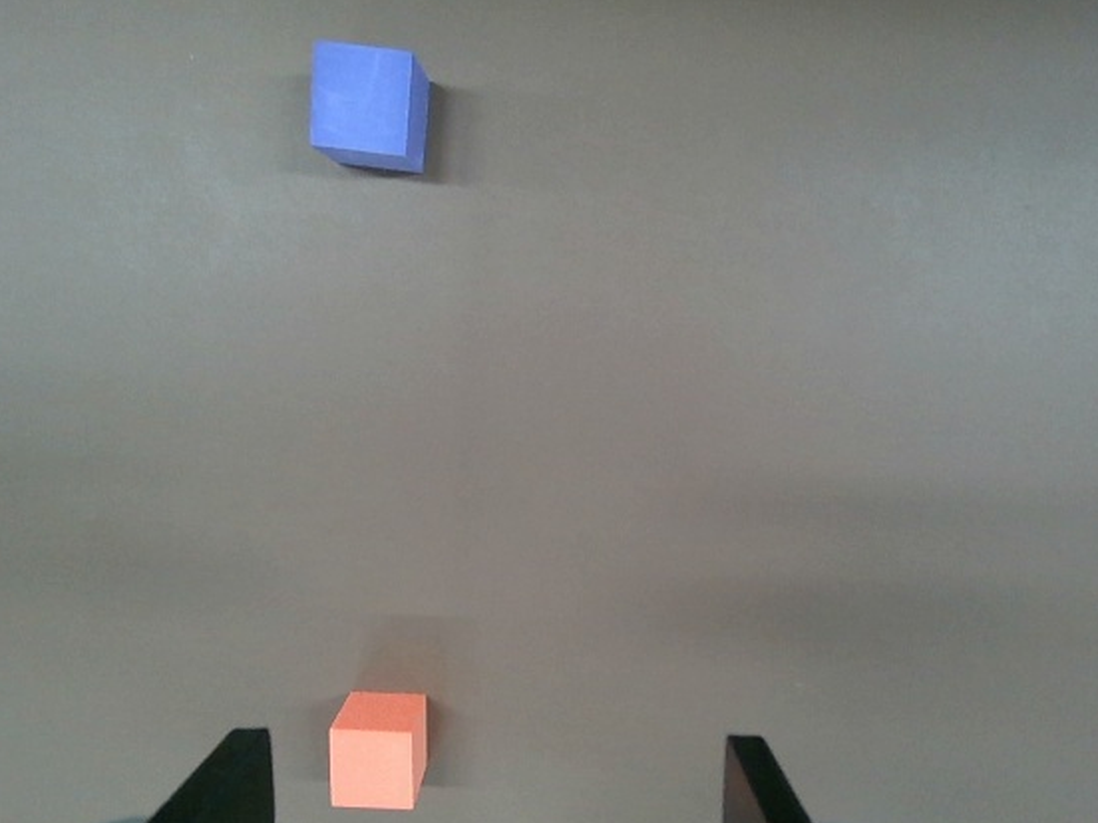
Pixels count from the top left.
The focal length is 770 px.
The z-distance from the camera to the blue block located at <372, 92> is 46.0 cm.
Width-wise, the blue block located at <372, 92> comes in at 6.8 cm.
